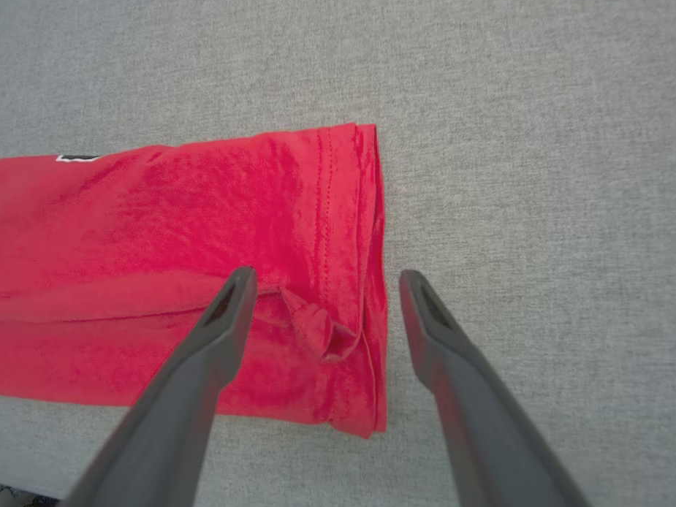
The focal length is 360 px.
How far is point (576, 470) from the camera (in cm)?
13.9
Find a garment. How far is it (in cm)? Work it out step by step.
Pixel: (49, 261)
Opposite edges: (116, 153), (116, 404)
Apparent size = 404 - 153 = 251 px
Physical size ≈ 13.0 cm
Depth = focal length × physical size / apparent size = 360 × 13.0 / 251 = 18.6 cm
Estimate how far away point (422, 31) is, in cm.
17.9
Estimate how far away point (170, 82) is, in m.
0.208
